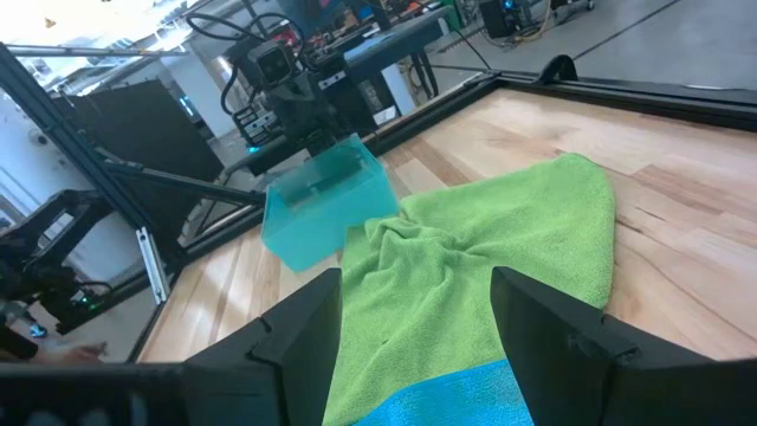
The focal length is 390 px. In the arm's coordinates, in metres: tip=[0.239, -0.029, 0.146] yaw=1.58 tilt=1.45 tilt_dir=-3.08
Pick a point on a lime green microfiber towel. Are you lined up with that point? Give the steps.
Lime green microfiber towel: pixel (526, 220)
Spot straight below the gripper: below the picture
Error right in the picture ≈ 0.074 m
Error up in the picture ≈ 0.233 m
Picture right, in the arm's axes = (cos(yaw), sin(yaw)) = (cos(1.58), sin(1.58)) = (-0.009, 1.000)
Picture up, in the arm's axes = (-sin(yaw), cos(yaw)) = (-1.000, -0.009)
Move = error right × picture right + error up × picture up = 0.074 × (-0.009, 1.000) + 0.233 × (-1.000, -0.009) = (-0.234, 0.072) m
Goal = tip + move = (0.239, -0.029) + (-0.234, 0.072) = (0.005, 0.043) m
Length of the move = √((-0.234)² + 0.072²) = 0.245 m
Lined up (within 0.02 m)? 0.245 ≥ 0.02, so no
